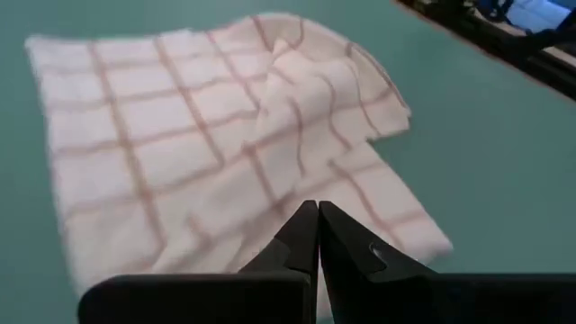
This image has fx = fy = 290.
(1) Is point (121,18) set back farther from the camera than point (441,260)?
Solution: yes
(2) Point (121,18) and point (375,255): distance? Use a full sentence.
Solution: The direct distance between point (121,18) and point (375,255) works out to 16.6 inches.
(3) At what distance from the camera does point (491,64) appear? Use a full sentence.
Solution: The camera depth at point (491,64) is 18.5 inches.
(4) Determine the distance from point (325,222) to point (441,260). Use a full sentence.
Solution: The distance of point (325,222) from point (441,260) is about 7.4 inches.
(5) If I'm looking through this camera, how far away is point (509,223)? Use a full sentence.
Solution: Point (509,223) is at a depth of 10.5 inches.
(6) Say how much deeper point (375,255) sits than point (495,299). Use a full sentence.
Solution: From the camera, point (375,255) is more distant than point (495,299) by 1.2 inches.
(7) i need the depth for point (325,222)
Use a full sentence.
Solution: The distance between the lens and point (325,222) is 3.4 inches.
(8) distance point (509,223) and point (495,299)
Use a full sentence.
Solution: The real-world distance between point (509,223) and point (495,299) is approximately 11.6 inches.
